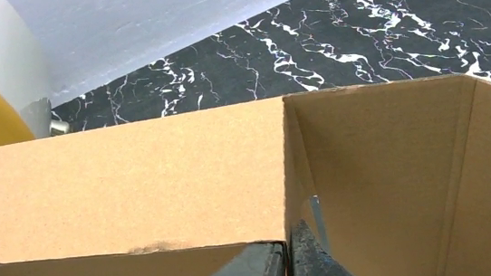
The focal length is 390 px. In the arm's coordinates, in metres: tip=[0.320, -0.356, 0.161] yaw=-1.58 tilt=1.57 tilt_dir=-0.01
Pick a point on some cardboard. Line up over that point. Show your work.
Cardboard: at (438, 159)
Where the gripper would land: (288, 227)
Offset right in the image ≈ 0.062 m
Offset up in the image ≈ 0.028 m
Image right, in the arm's axes = (cos(yaw), sin(yaw)) = (cos(-1.58), sin(-1.58)) = (-0.009, -1.000)
Image up, in the arm's axes = (-sin(yaw), cos(yaw)) = (1.000, -0.009)
Move = offset right × image right + offset up × image up = 0.062 × (-0.009, -1.000) + 0.028 × (1.000, -0.009) = (0.027, -0.062) m
Target = tip + move = (0.320, -0.356) + (0.027, -0.062) = (0.347, -0.418) m
Distance to move = √(0.027² + (-0.062)²) = 0.068 m
Lined up already (within 0.02 m)? 0.068 ≥ 0.02, so no
